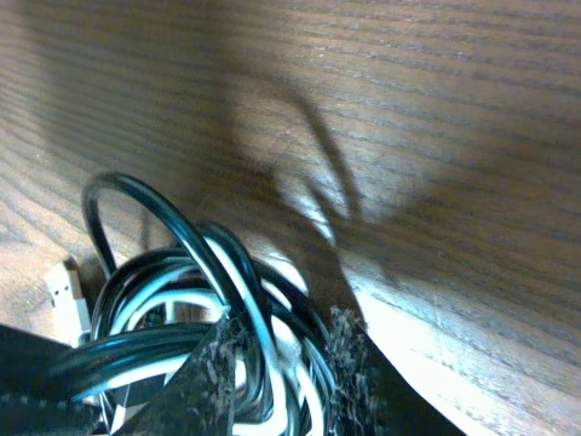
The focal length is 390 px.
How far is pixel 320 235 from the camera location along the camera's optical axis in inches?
4.72

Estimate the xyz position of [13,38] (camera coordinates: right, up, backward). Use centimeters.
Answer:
(-11.5, 7.5, -15.7)

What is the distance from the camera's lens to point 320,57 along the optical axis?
0.112 metres

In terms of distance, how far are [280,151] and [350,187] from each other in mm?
24

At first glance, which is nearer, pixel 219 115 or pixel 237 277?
pixel 237 277

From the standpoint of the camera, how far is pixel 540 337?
10.2cm

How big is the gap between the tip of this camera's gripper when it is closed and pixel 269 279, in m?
0.036

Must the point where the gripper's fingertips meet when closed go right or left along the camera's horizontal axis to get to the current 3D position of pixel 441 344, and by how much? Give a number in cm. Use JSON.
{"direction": "right", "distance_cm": 4.6}

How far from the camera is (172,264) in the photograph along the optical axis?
4.18 inches

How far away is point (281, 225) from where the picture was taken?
4.89 inches

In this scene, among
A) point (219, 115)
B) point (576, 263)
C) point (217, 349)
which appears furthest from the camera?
point (219, 115)

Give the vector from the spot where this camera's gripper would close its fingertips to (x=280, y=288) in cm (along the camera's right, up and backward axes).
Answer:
(0.1, 1.2, -3.2)

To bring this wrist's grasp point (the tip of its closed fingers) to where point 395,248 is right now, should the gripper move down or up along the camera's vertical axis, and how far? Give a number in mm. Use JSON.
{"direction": "up", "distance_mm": 26}

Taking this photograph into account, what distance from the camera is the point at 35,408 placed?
0.263 ft

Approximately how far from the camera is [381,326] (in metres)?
0.117

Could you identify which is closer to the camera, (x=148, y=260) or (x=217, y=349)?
(x=217, y=349)

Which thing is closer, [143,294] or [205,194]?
[143,294]

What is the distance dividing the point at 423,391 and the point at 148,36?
144mm

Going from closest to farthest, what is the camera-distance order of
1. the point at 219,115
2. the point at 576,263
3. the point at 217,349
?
the point at 217,349, the point at 576,263, the point at 219,115

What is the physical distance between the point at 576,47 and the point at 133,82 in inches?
5.10

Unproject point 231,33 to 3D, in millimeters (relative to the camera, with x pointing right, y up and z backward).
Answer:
(-18, 57, -121)

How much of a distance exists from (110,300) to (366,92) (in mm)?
93

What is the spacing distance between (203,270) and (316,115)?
55 mm

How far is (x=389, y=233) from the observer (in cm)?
11.2

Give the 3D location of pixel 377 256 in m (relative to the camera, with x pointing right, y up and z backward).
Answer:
(0.025, -0.011, -0.114)

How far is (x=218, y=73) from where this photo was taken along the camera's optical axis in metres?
0.124

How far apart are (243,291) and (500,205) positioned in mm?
67
